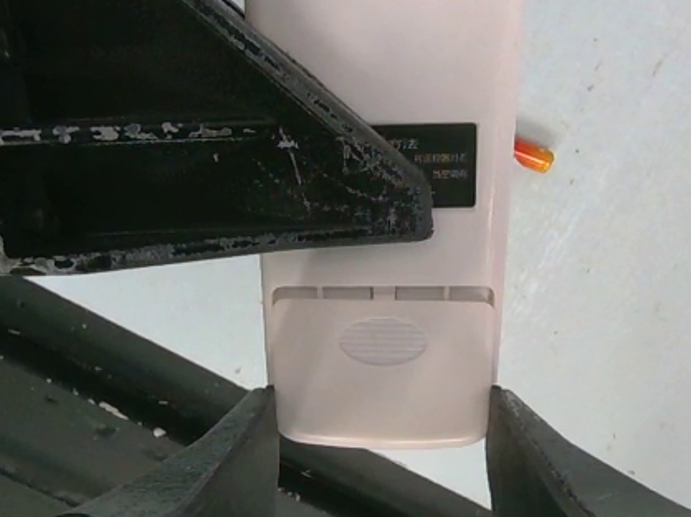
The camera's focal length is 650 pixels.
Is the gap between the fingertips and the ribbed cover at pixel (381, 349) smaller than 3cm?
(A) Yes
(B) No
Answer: A
